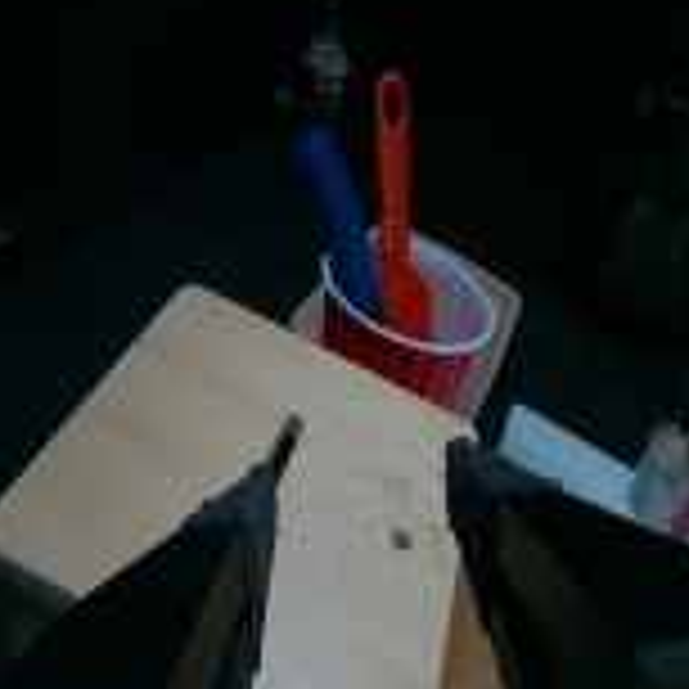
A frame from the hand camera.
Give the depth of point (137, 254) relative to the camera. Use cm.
57.2cm
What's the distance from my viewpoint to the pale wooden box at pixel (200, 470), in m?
0.267m
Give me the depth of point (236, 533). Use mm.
108mm
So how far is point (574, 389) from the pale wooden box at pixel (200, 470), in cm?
41.3cm
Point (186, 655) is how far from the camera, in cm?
8.0cm
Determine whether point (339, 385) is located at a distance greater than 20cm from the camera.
yes
